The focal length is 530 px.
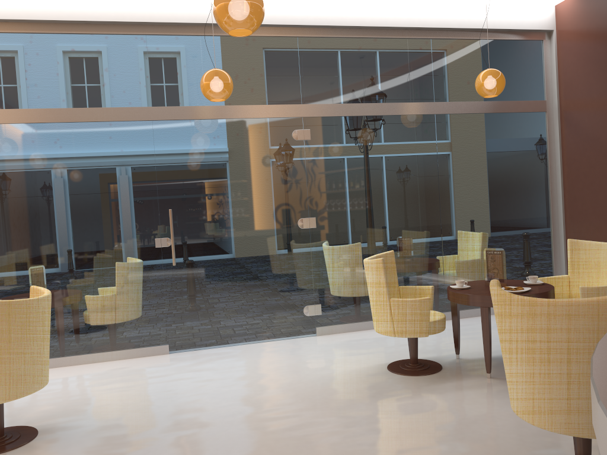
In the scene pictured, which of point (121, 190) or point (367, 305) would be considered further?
point (367, 305)

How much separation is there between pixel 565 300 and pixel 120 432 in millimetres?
2966

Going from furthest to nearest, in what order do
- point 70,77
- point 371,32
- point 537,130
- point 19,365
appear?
point 537,130 → point 371,32 → point 70,77 → point 19,365

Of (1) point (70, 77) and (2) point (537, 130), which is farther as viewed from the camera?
(2) point (537, 130)

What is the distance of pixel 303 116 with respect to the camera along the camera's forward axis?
19.5 feet

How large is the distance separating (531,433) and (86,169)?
4638 mm

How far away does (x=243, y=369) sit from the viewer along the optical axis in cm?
492

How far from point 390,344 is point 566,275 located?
5.99 feet

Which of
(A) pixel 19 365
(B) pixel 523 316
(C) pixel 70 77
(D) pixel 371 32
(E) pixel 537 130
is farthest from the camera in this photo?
(E) pixel 537 130

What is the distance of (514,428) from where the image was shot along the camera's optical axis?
331cm

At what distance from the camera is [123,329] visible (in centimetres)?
553

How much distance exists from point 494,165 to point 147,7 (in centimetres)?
438

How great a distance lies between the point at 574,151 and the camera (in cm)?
642

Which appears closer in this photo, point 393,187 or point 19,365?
point 19,365

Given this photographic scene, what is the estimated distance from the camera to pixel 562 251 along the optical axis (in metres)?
6.70

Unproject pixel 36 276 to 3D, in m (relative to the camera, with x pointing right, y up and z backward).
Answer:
(-2.71, -0.50, -5.33)

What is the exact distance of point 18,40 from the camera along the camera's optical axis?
525 cm

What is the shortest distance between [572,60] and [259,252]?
442 cm

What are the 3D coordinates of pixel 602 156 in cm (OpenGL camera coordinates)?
(341, 82, -600)

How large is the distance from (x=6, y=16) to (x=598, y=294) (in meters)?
5.99

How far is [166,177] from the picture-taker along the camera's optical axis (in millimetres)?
5609

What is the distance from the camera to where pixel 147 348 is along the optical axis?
18.3 ft

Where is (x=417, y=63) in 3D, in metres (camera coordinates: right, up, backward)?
(1.36, 1.95, -6.25)
